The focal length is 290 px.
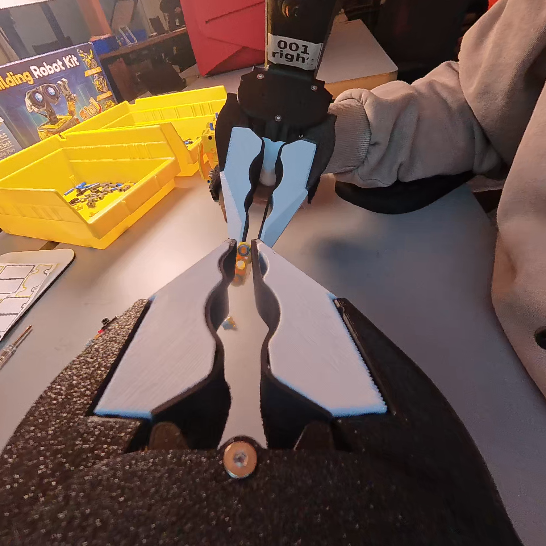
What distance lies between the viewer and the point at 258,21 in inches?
33.91

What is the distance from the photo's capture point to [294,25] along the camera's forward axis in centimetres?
19.4

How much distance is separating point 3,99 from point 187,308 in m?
0.68

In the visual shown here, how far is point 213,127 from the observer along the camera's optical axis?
1.280ft

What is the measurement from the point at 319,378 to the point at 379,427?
16mm

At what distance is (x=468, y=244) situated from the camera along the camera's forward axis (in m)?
0.31

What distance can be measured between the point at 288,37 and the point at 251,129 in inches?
2.45

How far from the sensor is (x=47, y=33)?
1.795ft

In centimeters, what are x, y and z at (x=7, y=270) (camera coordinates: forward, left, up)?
(37.1, 36.8, 0.3)

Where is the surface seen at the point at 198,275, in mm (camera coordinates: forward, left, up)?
(106, 29, -1)

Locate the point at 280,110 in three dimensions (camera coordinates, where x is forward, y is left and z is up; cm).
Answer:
(22.6, -0.4, 12.4)

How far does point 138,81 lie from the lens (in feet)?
2.70

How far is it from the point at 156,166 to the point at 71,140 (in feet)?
0.67

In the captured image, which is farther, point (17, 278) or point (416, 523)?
point (17, 278)

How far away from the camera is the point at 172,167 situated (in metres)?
0.48

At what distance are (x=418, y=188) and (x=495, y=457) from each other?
0.28m

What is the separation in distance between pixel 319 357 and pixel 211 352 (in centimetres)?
2.8

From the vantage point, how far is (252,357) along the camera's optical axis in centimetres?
24.7

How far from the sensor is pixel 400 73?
90.4 cm
